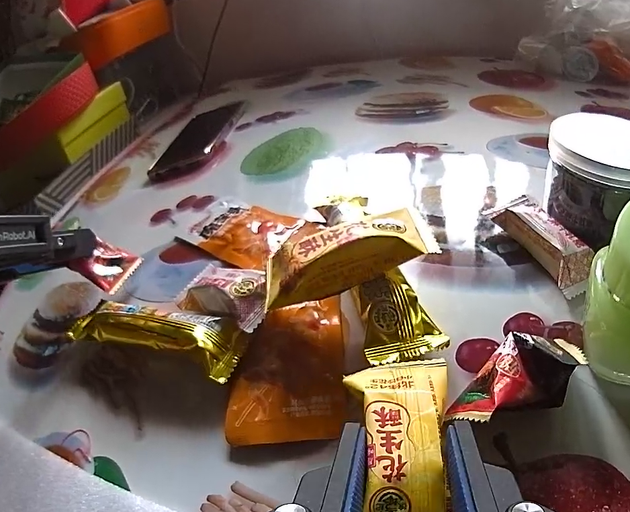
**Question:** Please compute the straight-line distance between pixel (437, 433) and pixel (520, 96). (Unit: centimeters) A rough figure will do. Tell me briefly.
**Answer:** About 40 cm, straight-line.

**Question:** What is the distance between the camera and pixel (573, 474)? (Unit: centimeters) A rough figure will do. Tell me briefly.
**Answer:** Somewhere near 11 cm.

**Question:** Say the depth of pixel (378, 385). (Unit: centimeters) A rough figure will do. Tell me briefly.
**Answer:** I'd estimate 12 cm.

